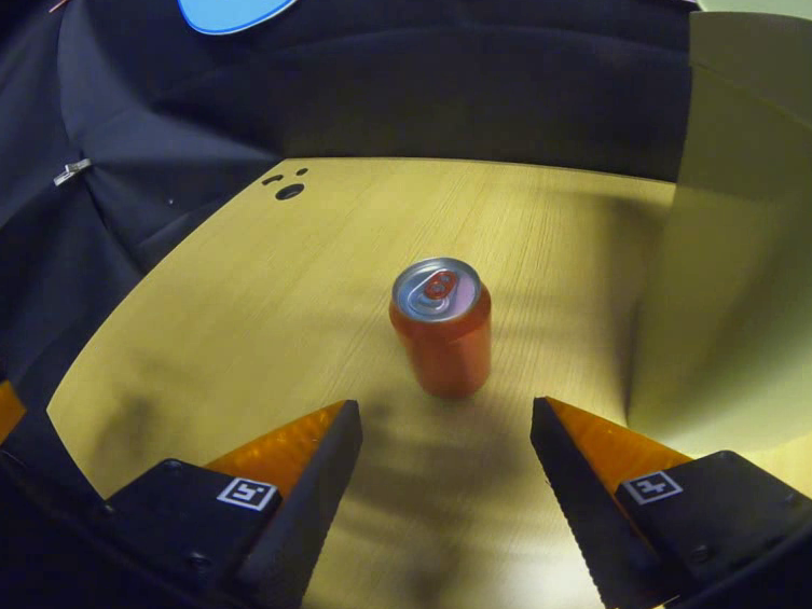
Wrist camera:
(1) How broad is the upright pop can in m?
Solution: 0.055
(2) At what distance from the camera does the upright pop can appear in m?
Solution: 0.183
